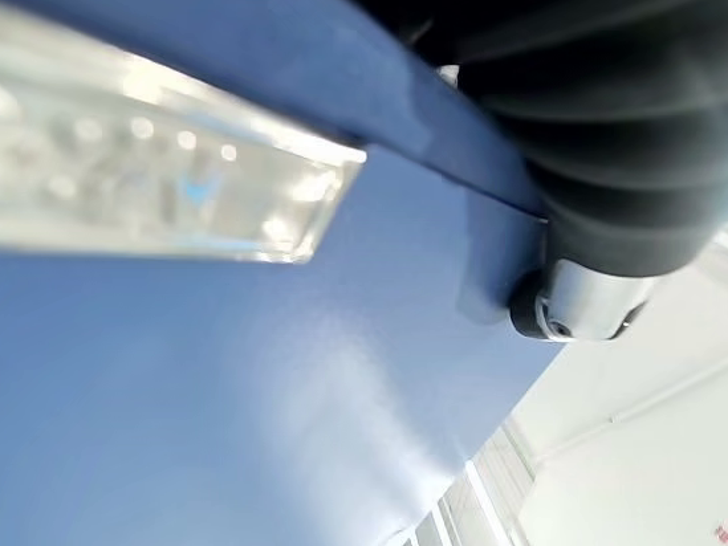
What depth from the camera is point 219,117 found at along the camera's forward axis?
0.162ft

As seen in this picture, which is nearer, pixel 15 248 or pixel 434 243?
pixel 15 248

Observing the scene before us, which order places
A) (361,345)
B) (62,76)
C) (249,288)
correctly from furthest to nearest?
(361,345)
(249,288)
(62,76)

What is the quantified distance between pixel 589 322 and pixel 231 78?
0.095 metres

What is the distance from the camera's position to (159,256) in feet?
0.176

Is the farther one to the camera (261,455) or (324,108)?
(261,455)

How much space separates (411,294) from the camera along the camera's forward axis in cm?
8.8

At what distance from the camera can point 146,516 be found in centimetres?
7.8

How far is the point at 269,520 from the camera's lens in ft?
0.351

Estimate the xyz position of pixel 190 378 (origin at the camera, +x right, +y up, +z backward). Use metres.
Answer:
(-0.028, -0.017, -0.066)

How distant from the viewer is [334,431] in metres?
0.099

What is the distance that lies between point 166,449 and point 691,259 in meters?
0.108

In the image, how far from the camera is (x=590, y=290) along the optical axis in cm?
9.4

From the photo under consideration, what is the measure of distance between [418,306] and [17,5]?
76 millimetres

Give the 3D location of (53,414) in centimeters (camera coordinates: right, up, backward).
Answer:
(-4.2, -1.9, -5.6)

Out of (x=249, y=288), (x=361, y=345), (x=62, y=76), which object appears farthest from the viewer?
(x=361, y=345)

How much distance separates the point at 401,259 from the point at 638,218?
0.138 ft

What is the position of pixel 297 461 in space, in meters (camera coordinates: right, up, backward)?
(-0.016, -0.045, -0.097)

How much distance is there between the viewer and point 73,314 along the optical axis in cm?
5.1

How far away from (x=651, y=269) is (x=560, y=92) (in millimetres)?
45

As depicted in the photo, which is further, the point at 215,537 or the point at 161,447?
the point at 215,537

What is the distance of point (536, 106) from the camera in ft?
0.221

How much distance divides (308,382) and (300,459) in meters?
0.026
